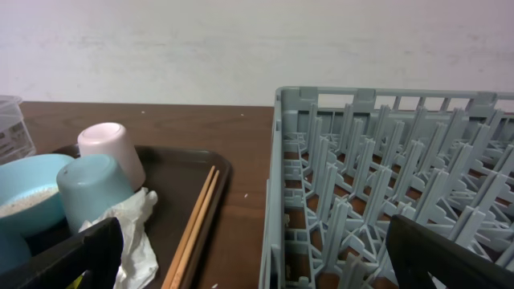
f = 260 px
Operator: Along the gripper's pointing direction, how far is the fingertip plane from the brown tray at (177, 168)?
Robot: 27.7 cm
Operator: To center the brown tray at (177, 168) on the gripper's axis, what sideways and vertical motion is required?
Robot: left by 12.0 cm, then down by 13.0 cm
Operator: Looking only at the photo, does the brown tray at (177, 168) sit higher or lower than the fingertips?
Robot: higher
